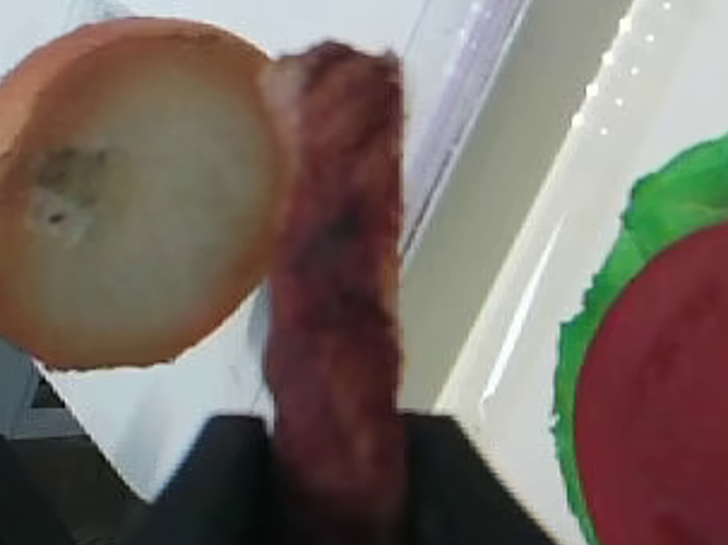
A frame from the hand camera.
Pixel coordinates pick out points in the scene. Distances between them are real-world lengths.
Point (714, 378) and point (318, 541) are 120 millimeters apart.
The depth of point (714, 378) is 205 millimeters.
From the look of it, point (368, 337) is 106 millimeters from the camera.
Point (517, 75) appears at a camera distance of 256 millimeters.
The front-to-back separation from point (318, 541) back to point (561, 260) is 166 millimeters.
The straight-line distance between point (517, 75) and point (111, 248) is 105 millimeters.
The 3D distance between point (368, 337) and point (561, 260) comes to 170 millimeters.
